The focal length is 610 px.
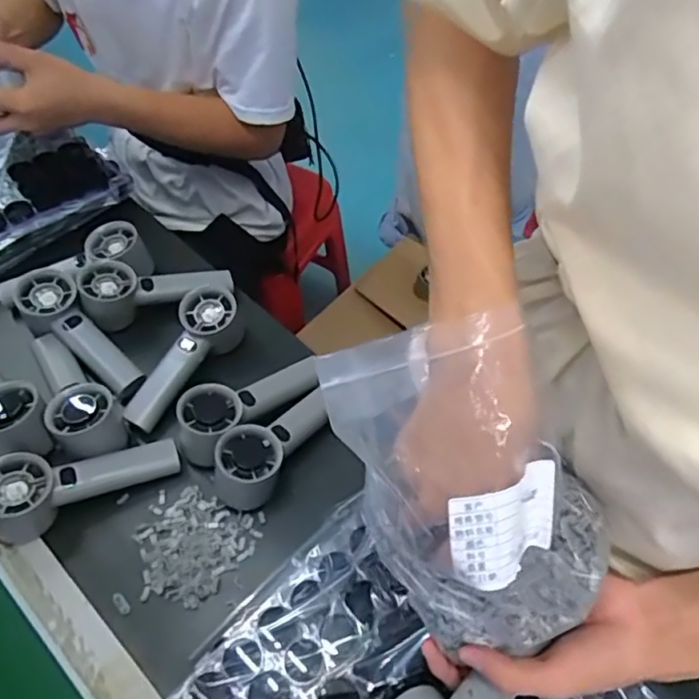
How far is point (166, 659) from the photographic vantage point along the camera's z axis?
501mm

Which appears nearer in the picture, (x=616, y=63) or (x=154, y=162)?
(x=616, y=63)

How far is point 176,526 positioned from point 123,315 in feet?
0.766

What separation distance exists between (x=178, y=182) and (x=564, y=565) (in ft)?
2.592

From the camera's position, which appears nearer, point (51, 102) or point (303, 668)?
point (303, 668)

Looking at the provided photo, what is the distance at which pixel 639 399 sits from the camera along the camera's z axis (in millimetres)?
295

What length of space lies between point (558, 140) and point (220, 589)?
44.1 cm

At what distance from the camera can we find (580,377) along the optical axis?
362 mm

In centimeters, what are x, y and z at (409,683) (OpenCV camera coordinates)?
(4.4, 24.1, 45.0)

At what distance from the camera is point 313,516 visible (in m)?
0.570

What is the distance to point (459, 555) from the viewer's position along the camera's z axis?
0.304 meters

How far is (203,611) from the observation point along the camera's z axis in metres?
0.515

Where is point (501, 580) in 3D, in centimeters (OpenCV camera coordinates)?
(7.6, 11.4, 30.6)

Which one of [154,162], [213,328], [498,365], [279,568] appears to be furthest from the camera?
[154,162]

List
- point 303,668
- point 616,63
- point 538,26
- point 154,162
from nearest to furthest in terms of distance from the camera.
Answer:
point 616,63
point 538,26
point 303,668
point 154,162

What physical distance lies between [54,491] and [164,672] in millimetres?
173

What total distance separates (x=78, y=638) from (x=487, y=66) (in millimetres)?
504

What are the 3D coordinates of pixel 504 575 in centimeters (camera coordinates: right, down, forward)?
(7.7, 11.2, 30.5)

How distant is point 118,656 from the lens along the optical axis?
0.494 meters

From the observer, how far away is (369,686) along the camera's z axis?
454 millimetres

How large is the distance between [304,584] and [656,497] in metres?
0.276

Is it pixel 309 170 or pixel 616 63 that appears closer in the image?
pixel 616 63

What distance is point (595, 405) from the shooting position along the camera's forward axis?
0.355 metres
